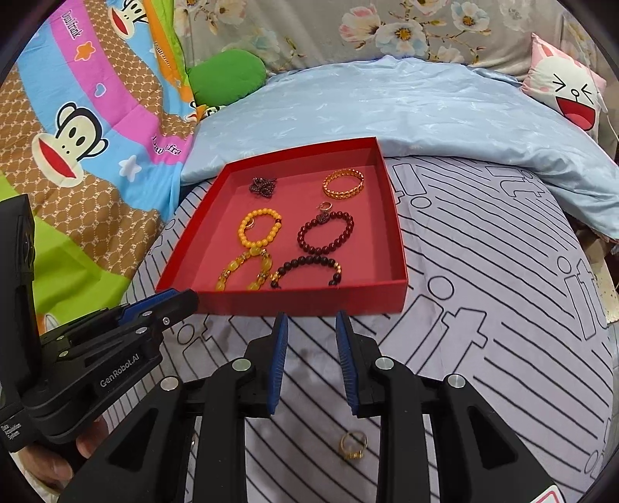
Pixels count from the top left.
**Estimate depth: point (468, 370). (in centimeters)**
14.5 cm

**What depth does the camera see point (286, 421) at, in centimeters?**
16.0 cm

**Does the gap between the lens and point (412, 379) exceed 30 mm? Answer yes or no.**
yes

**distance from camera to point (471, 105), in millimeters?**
369 mm

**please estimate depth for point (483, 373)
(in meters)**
0.139 m

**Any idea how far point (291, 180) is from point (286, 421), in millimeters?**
318 mm

